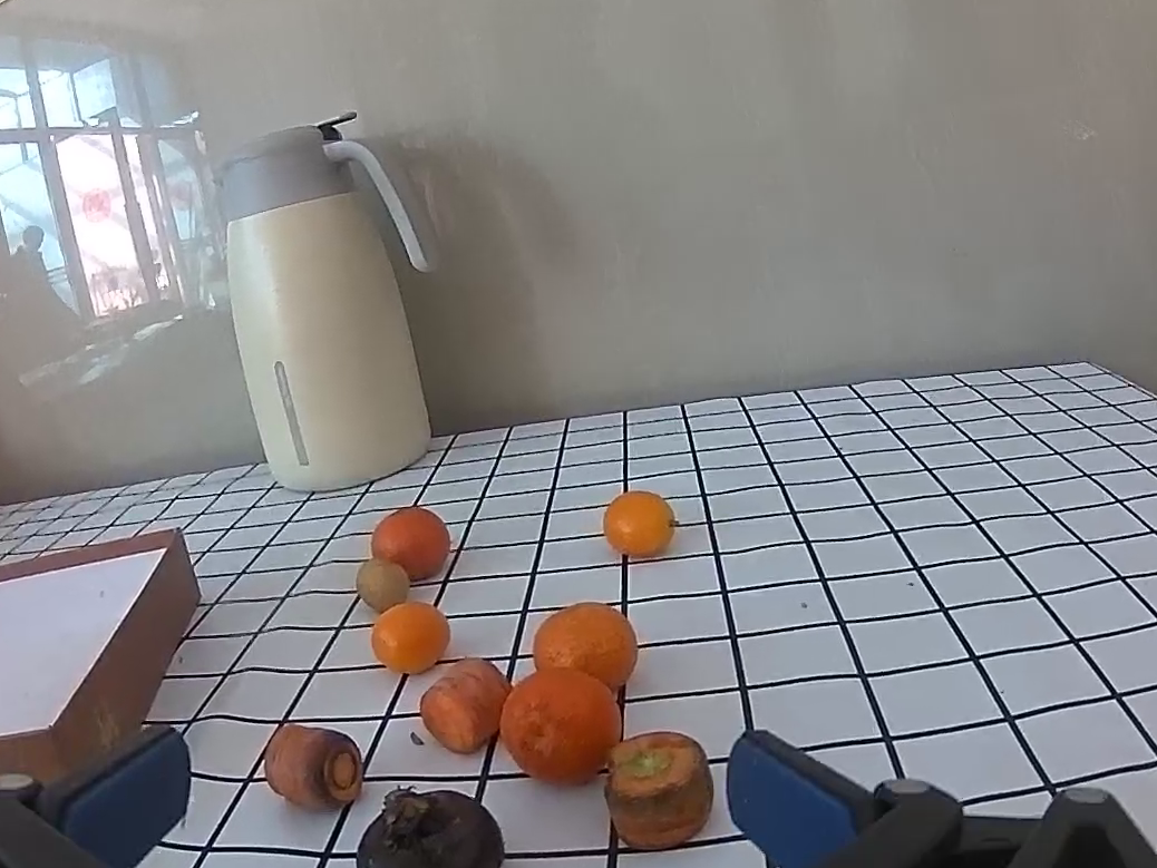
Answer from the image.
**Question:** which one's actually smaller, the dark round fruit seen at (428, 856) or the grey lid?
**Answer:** the dark round fruit

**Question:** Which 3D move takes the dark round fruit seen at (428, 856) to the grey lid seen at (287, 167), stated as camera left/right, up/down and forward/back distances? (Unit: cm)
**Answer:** left: 11.6 cm; up: 35.5 cm; forward: 32.0 cm

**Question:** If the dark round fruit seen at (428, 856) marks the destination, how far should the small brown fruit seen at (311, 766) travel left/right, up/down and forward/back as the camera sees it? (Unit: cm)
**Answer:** right: 4.2 cm; down: 1.2 cm; back: 4.9 cm

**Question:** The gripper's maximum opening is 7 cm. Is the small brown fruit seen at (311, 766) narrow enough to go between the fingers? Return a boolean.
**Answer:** true

